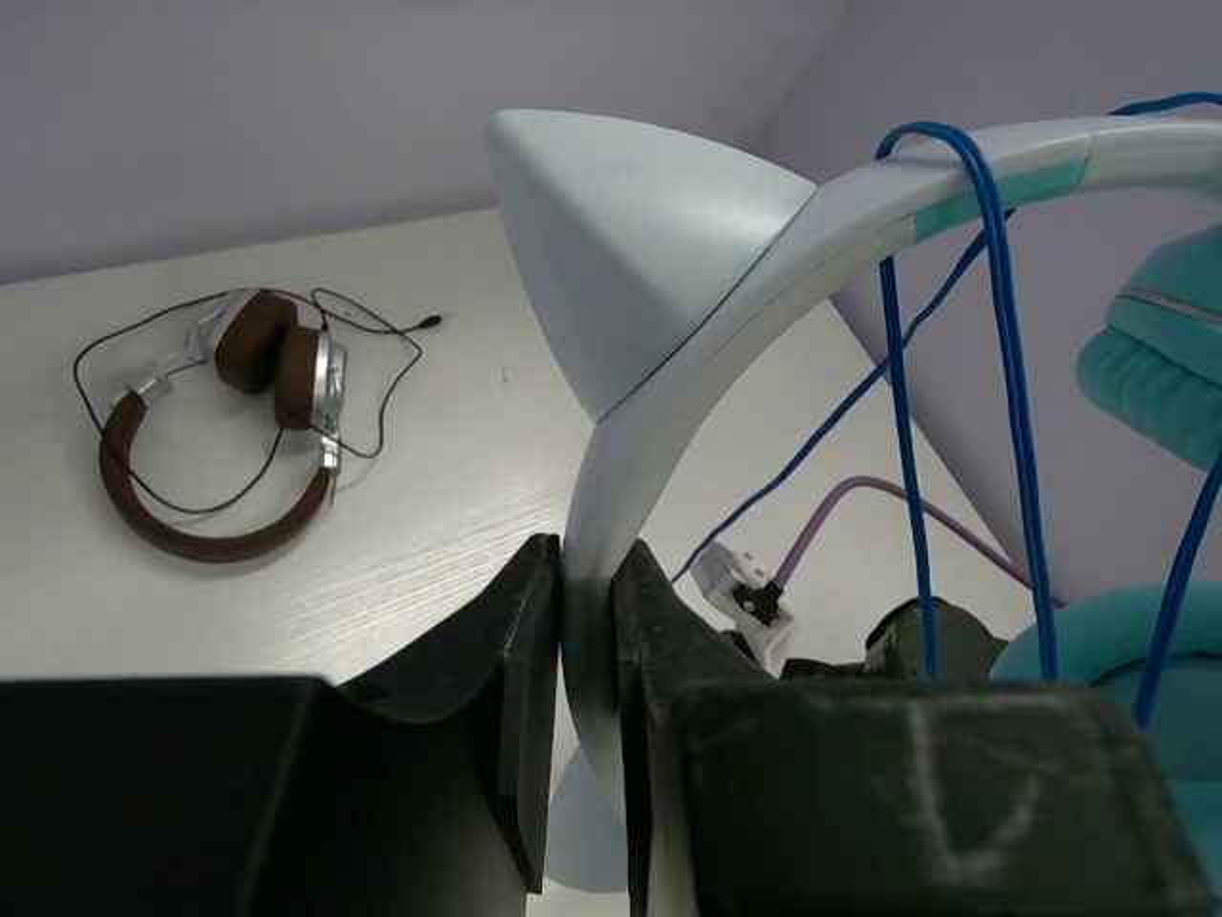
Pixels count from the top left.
Q1. If this photo were mirrored left-to-right, would the pointed white ear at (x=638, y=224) then appear to the right of the brown headphones?
A1. no

Q2. If one arm comes in from the left edge of the photo and another from the right, which arm is nearer to the brown headphones, left or right?
A2. left

Q3. Suppose the pointed white ear and the brown headphones traded spots. Would the pointed white ear then be nearer the camera than the brown headphones?
A3. no

Q4. If a point cloud filter discards everything nearer than a cutoff distance, which of the pointed white ear or the brown headphones could survive while the other is cut?
A4. the brown headphones

